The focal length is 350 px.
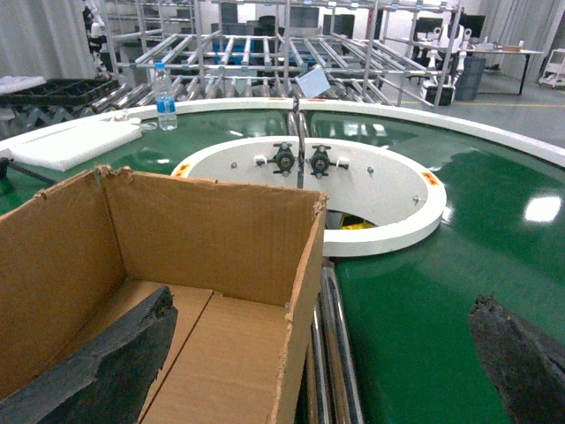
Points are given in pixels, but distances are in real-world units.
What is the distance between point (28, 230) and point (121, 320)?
376 millimetres

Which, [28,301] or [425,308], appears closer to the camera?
[28,301]

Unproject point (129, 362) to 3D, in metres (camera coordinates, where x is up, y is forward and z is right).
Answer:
(-0.031, 0.075, -0.034)

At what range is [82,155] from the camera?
0.968m

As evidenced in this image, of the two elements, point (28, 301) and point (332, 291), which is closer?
point (28, 301)

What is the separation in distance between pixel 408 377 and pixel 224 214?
305mm

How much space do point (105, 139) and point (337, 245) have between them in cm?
81.2

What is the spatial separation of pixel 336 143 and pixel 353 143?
1.96 inches

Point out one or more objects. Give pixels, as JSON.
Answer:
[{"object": "white ring-shaped hub", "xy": [389, 230]}]

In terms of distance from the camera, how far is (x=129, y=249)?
51.5 centimetres

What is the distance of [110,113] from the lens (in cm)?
124.1

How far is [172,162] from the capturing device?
0.992m

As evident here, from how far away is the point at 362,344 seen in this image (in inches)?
18.57

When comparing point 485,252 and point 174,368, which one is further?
point 485,252

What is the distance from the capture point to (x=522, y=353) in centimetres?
7.9

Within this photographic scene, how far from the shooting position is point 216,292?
52.5 centimetres

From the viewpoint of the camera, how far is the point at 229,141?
1042 millimetres

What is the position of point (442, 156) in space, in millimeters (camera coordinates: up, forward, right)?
(192, 1087, 473)
